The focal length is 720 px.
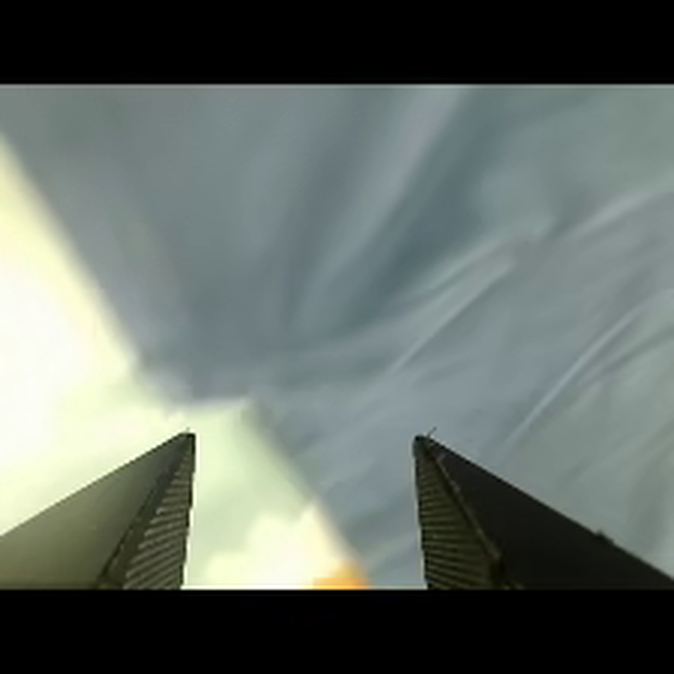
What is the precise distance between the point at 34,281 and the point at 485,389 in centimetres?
13.6

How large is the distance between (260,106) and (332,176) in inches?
0.96

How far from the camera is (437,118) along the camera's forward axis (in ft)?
0.555

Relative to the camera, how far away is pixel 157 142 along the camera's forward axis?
15.6cm

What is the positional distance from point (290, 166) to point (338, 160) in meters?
0.012

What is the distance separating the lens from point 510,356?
22.1 cm

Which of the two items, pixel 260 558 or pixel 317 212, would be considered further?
pixel 260 558

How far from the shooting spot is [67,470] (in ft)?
0.676

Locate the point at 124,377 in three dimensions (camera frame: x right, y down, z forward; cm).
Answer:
(-5.0, 0.8, 19.1)

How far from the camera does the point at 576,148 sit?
183 millimetres

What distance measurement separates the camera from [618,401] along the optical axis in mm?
248

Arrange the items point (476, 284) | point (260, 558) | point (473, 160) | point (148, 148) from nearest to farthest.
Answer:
point (148, 148), point (473, 160), point (476, 284), point (260, 558)

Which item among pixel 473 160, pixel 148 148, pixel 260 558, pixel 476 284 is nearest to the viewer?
pixel 148 148

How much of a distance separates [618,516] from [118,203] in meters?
0.233

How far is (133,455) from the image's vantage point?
207 mm

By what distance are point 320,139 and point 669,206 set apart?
10.5cm

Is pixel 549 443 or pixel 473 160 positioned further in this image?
pixel 549 443

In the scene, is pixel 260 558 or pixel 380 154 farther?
pixel 260 558

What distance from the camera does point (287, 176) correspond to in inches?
6.63

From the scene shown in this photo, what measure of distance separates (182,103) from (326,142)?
0.034 meters

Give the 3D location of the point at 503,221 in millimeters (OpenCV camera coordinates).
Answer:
(50, -34, 191)

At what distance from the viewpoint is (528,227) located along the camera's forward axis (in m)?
0.194

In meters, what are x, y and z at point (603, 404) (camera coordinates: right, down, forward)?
(0.099, 0.019, 0.247)
